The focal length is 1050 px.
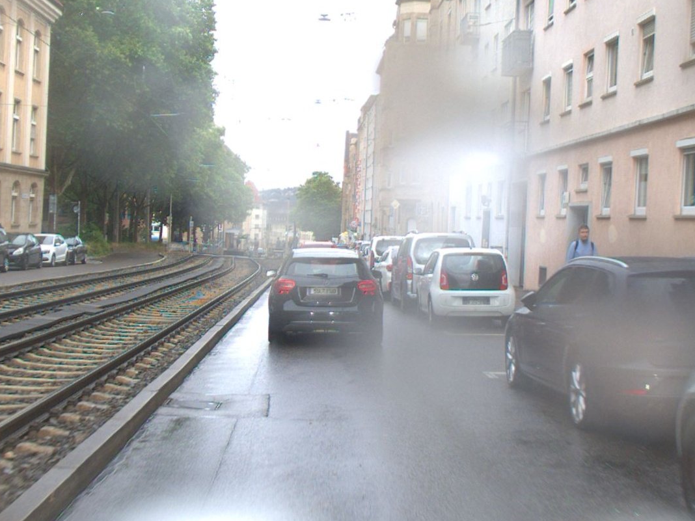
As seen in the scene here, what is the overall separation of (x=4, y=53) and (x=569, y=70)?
34.9m

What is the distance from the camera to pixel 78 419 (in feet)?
29.4

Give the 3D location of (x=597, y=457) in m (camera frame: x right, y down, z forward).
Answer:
(1.95, 1.46, 8.21)

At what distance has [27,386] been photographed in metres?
11.1

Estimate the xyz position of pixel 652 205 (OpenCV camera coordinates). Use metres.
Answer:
(6.25, -1.06, 21.53)

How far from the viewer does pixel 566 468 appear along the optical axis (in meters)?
7.45

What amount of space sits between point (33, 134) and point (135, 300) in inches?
1508

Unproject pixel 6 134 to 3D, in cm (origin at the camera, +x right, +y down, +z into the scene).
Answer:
(-1788, -628, 5497)

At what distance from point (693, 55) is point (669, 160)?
2.00m

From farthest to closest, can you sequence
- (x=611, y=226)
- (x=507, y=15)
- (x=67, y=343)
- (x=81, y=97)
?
(x=81, y=97)
(x=507, y=15)
(x=611, y=226)
(x=67, y=343)

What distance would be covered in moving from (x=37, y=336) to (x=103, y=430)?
6599 millimetres

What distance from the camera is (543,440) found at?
328 inches

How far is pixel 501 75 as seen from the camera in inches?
1559

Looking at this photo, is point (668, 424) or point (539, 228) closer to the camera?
point (668, 424)

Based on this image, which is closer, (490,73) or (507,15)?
(507,15)

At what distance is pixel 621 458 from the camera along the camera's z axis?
321 inches

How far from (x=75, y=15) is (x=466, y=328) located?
173 ft

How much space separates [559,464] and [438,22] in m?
55.7

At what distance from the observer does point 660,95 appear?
69.8 feet

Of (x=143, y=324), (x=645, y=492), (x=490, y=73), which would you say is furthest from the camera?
(x=490, y=73)

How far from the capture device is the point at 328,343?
15850 millimetres

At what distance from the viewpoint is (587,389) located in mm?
8968

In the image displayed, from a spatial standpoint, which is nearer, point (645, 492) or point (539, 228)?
point (645, 492)
